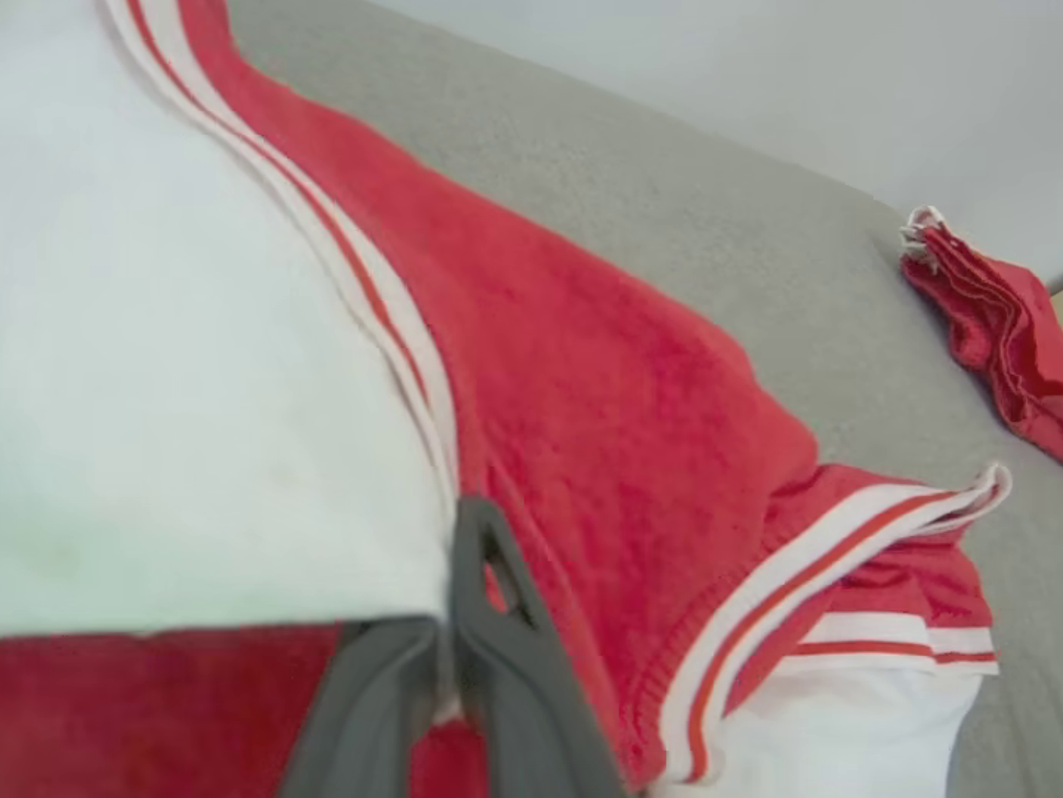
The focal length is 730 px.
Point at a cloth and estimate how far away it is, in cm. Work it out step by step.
Location: (1011, 347)
Opposite edges: (973, 371), (1058, 320)
Span in pixels = √((1058 - 973)² + (371 - 320)²) = 99 px
Physical span ≈ 5.6 cm
Distance from the camera = focal length · physical span / span in pixels = 730 · 5.6 / 99 = 41.3 cm
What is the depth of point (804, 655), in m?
0.20
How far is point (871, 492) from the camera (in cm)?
19.0
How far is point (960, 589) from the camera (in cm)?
23.4
